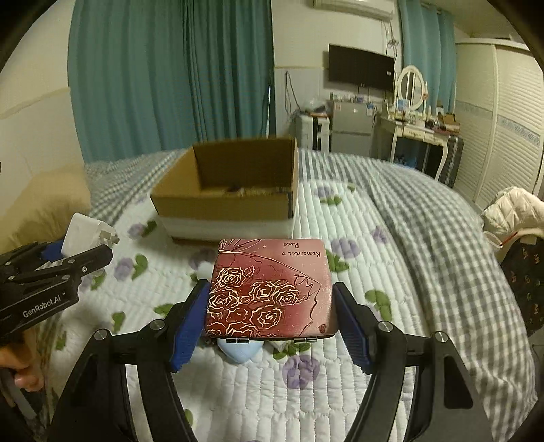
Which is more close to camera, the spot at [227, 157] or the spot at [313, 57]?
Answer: The nearer one is the spot at [227, 157].
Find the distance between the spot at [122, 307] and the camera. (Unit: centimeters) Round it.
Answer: Approximately 24 cm.
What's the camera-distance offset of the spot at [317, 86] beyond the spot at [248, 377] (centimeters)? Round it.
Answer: Around 158 cm, I think.
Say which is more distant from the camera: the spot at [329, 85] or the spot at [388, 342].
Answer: That's the spot at [329, 85].
